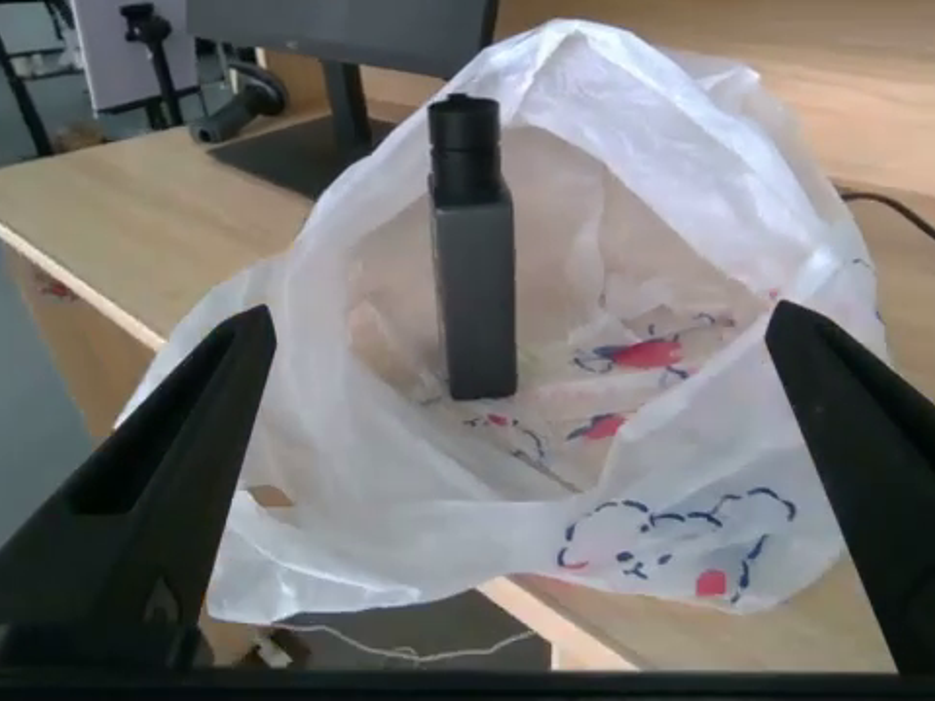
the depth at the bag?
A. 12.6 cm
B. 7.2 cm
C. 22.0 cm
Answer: C. 22.0 cm
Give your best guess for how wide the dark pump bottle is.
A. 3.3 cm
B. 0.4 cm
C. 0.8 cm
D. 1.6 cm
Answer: A. 3.3 cm
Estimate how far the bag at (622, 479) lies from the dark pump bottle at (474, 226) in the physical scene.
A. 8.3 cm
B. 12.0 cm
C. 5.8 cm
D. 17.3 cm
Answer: B. 12.0 cm
